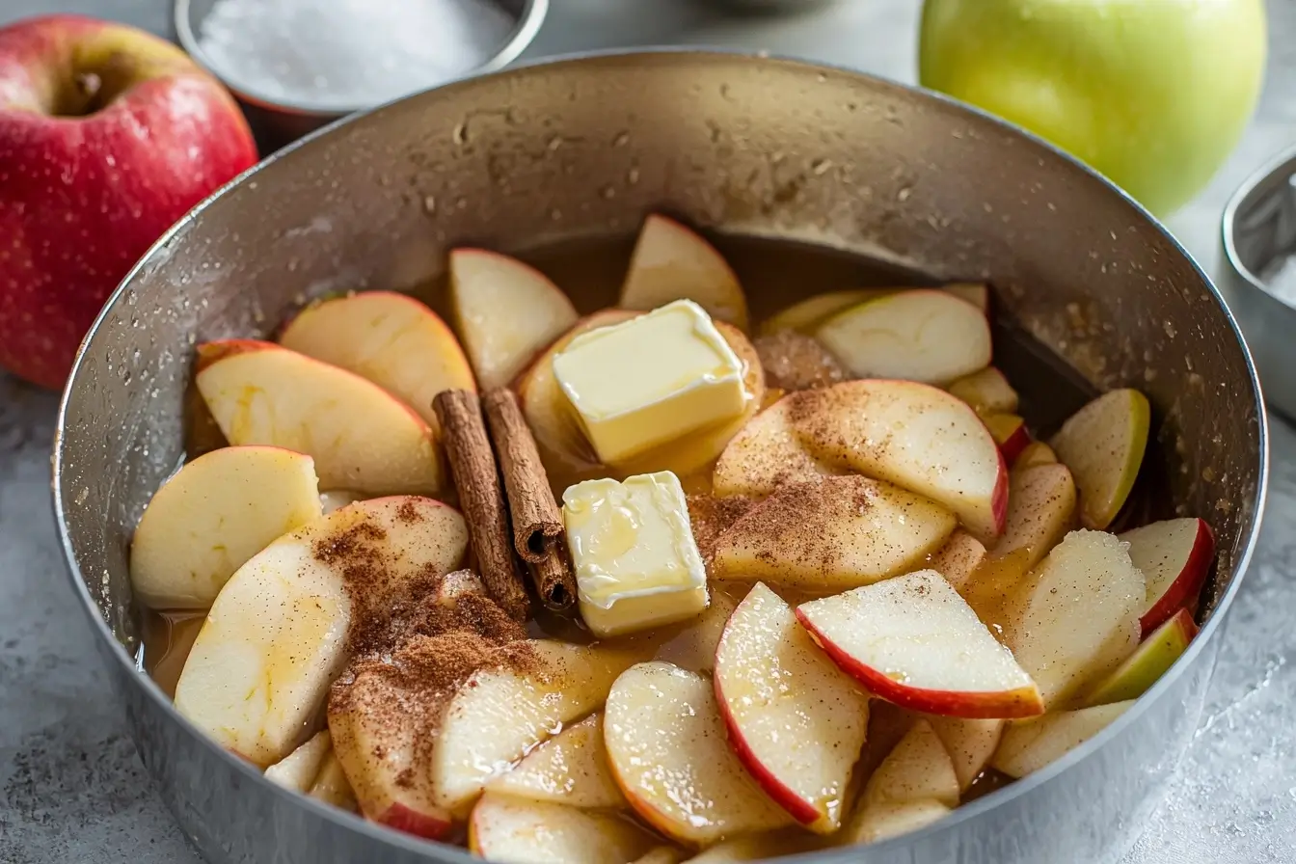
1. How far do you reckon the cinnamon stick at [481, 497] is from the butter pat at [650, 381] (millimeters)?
about 48 millimeters
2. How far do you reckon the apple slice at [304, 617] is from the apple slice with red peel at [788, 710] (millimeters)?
about 108 millimeters
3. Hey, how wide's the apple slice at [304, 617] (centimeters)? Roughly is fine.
about 3 centimeters
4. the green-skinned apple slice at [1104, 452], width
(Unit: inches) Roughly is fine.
about 1 inch
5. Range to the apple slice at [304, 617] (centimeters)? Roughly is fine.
about 44 centimeters
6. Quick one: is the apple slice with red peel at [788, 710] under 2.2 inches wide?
yes
